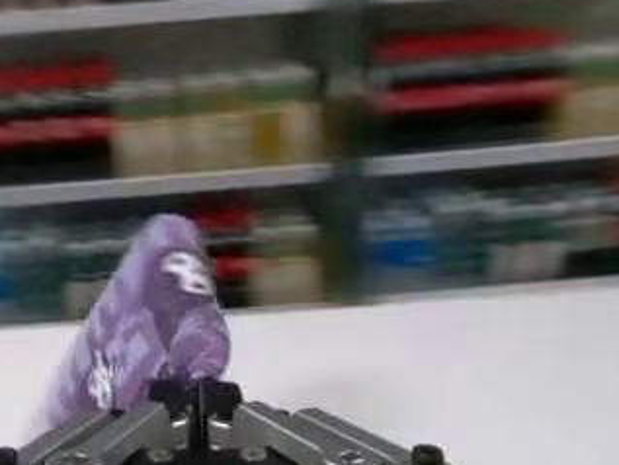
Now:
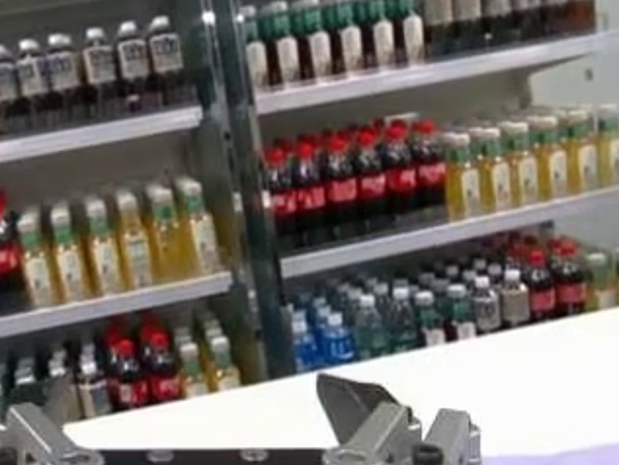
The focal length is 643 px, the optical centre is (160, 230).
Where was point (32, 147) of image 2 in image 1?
[139, 14]
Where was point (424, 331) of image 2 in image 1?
[509, 245]
